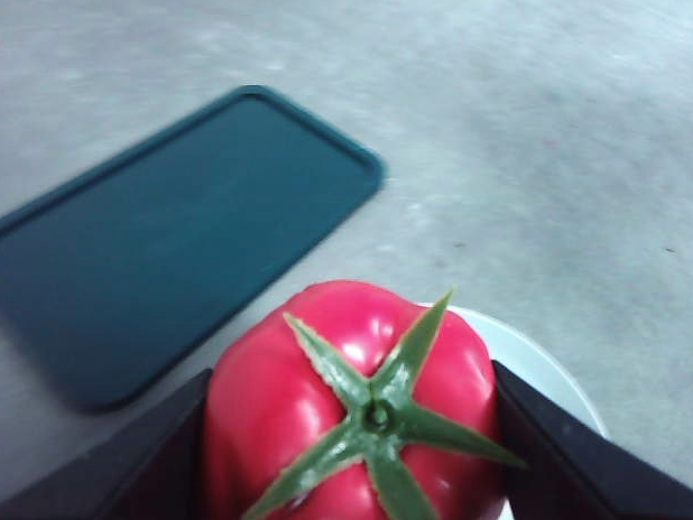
Query: What's the z-distance of the tomato at (x=357, y=402) from the camera?
A) 1.3 cm
B) 2.6 cm
C) 5.3 cm
D) 10.6 cm
Result: D)
Query: Which is closer to the camera if you compare the spot at (x=662, y=345) and the spot at (x=51, y=38)?
A) the spot at (x=662, y=345)
B) the spot at (x=51, y=38)
Result: A)
Query: Camera-to-spot at (x=15, y=139) range?
A) 163.5 cm
B) 39.9 cm
C) 330.9 cm
D) 80.8 cm
Result: B)
